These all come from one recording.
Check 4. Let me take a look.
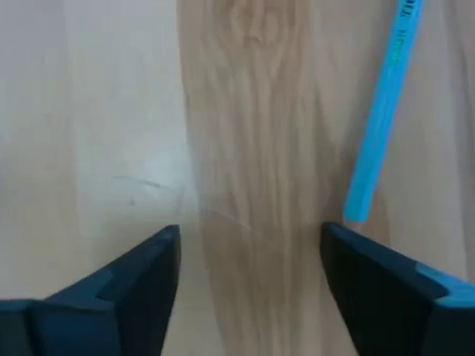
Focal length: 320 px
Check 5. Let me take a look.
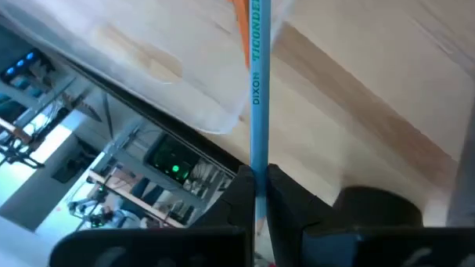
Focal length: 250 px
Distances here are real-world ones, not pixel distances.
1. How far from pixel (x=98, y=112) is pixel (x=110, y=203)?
Somewhere around 1.35 m.
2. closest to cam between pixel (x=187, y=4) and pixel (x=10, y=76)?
Pixel (x=187, y=4) is closest.
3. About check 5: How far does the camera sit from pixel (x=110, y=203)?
Roughly 2.88 m from the viewpoint.
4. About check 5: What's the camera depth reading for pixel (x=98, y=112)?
Roughly 3.52 m from the viewpoint.
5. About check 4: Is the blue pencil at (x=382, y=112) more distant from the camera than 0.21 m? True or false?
false
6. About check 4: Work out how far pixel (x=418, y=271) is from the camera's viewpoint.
Maybe 0.07 m.
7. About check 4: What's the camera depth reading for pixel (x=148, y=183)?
Maybe 0.11 m.
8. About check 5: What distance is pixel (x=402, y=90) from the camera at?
I'd estimate 0.15 m.
